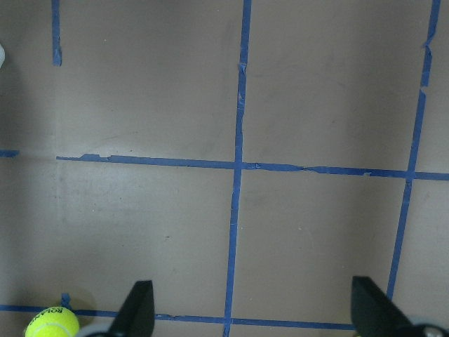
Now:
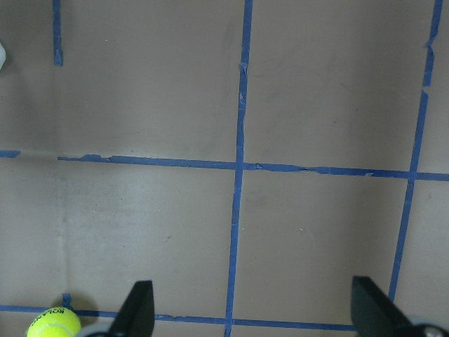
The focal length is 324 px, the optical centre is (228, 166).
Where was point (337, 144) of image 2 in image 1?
[335, 143]
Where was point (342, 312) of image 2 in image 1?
[341, 312]
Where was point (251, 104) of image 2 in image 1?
[250, 104]
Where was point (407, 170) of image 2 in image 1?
[405, 169]
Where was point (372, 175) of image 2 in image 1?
[370, 174]
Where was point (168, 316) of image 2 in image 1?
[166, 315]
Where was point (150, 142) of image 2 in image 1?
[149, 142]
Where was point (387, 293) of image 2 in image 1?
[386, 293]
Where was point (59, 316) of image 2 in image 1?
[58, 315]
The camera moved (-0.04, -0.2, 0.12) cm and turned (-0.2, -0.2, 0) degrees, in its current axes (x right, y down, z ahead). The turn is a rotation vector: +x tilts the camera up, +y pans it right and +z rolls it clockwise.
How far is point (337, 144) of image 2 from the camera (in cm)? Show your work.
Same point in image 1: (335, 143)
Lens distortion: small
With the camera's turn undone = (335, 143) rotated by (0.2, 0.2, 0) degrees = (336, 142)
Disparity in y = 142 − 144 = -2 px, too small to triangulate
Depth by eye ≈ 43.9 cm
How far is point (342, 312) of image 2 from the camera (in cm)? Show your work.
Same point in image 1: (341, 312)
Lens distortion: small
With the camera's turn undone = (341, 312) rotated by (0.2, 0.2, 0) degrees = (342, 311)
Disparity in y = 311 − 312 = -1 px, too small to triangulate
Depth by eye ≈ 48.8 cm
